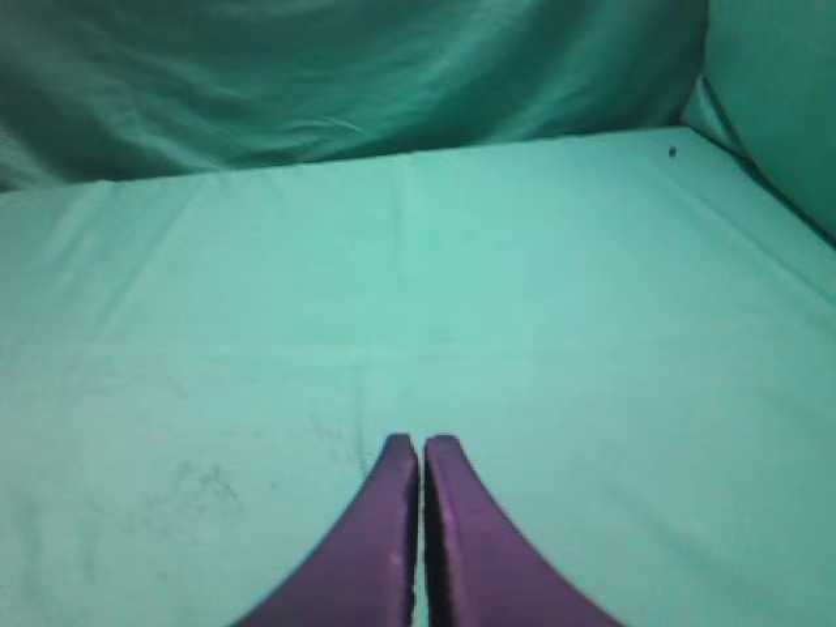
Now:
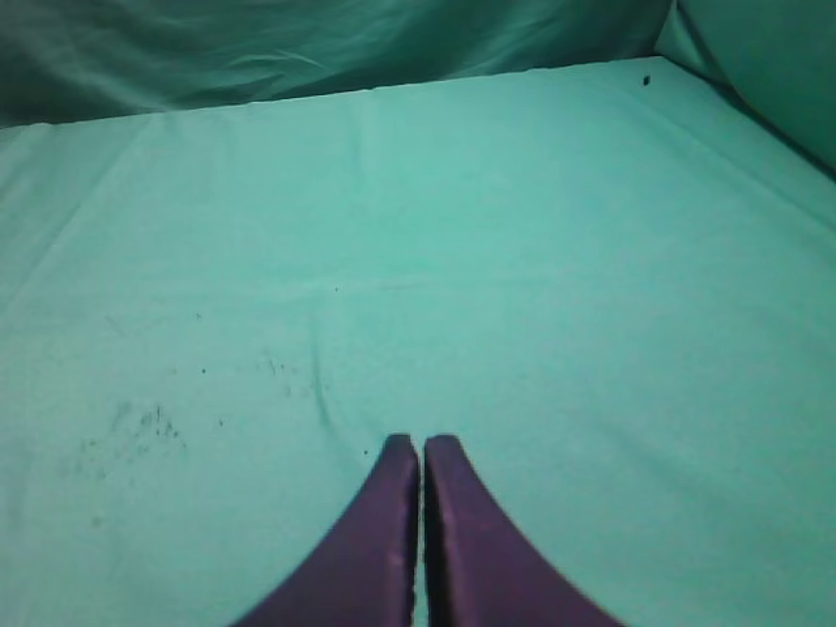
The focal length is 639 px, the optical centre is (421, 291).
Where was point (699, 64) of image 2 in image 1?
[723, 137]
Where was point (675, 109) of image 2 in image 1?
[700, 182]
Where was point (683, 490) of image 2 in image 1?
[698, 570]
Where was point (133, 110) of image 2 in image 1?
[190, 170]
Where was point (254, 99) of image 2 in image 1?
[301, 161]
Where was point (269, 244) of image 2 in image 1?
[315, 309]
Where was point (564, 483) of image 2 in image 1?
[588, 559]
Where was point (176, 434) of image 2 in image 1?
[233, 494]
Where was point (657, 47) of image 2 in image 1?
[683, 117]
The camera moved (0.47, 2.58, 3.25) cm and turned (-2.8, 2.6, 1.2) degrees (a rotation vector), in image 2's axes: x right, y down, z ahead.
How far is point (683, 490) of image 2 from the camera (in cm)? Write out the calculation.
Same point in image 1: (698, 570)
Lens distortion: small
With the camera's turn undone = (698, 570) rotated by (2.8, -2.6, -1.2) degrees = (664, 524)
Shift in y = 524 - 490 = 34 px
Pixels from centre = 524 - 291 = 233 px
Depth = (focal length * move down - pixels from centre * move ahead) / shift = (639 * 2.58 - 233 * 3.25) / 34 = (1648.62 - 757.25) / 34 = 891.37 / 34 = 26.2 cm
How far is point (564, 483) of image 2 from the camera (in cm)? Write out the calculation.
Same point in image 1: (588, 559)
Lens distortion: small
With the camera's turn undone = (588, 559) rotated by (2.8, -2.6, -1.2) degrees = (560, 517)
Shift in y = 517 - 483 = 34 px
Pixels from centre = 517 - 291 = 226 px
Depth = (focal length * move down - pixels from centre * move ahead) / shift = (639 * 2.58 - 226 * 3.25) / 34 = (1648.62 - 734.5) / 34 = 914.12 / 34 = 26.9 cm
